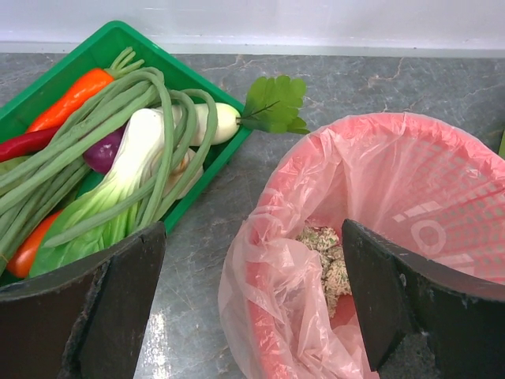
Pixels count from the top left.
**Question:** Would the part of the bag located at (371, 178) be in the half of this photo touching the neighbouring image if the neighbour went on the left?
1: yes
2: no
**Answer:** 2

**Question:** If the bag located at (371, 178) gets towed away from the middle of the image, which side goes first, left or right?
1: right
2: left
**Answer:** 1

